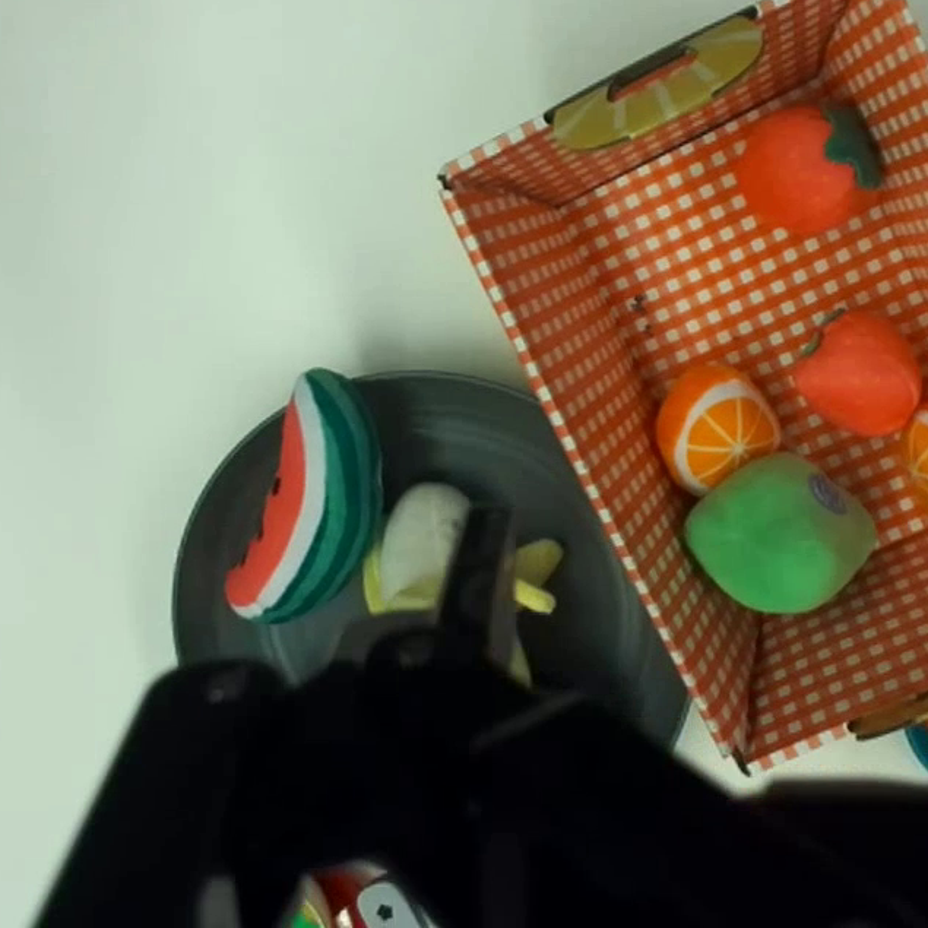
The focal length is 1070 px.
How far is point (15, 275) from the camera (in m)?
0.54
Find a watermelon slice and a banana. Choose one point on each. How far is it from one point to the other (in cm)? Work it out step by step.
Watermelon slice: at (316, 497), depth ≈ 45.6 cm
Banana: at (421, 542), depth ≈ 47.4 cm
Offset across the image ≈ 4.7 cm
Depth offset = 47.4 - 45.6 = 1.8 cm
Total distance = sqrt(offset across the image^2 + depth offset^2) = sqrt(4.7^2 + 1.8^2) = 5.0 cm
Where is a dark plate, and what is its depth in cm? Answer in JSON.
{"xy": [215, 534], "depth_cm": 51.8}
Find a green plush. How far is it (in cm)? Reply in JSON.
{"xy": [781, 534], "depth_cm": 42.4}
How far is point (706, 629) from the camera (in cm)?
44.4
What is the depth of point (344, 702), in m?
0.11
